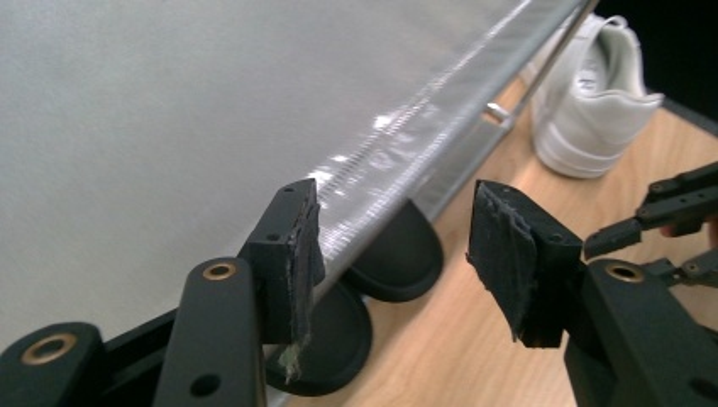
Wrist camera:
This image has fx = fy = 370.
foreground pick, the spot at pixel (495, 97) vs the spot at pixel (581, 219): The spot at pixel (495, 97).
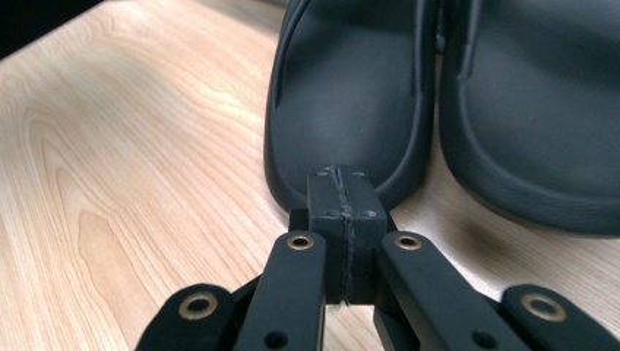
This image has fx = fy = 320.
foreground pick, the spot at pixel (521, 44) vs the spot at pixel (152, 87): The spot at pixel (521, 44).
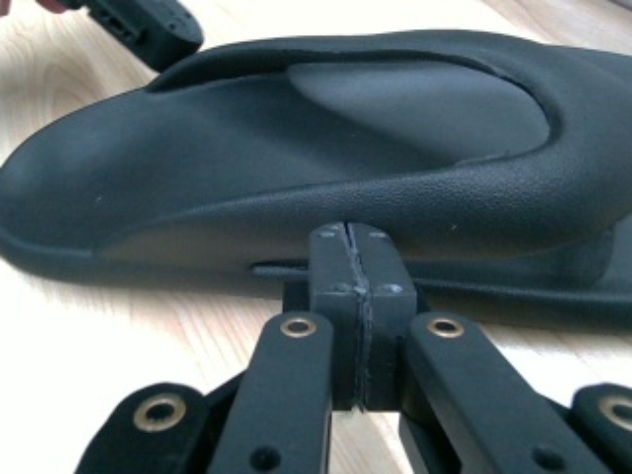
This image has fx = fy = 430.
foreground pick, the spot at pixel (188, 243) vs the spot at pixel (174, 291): The spot at pixel (188, 243).
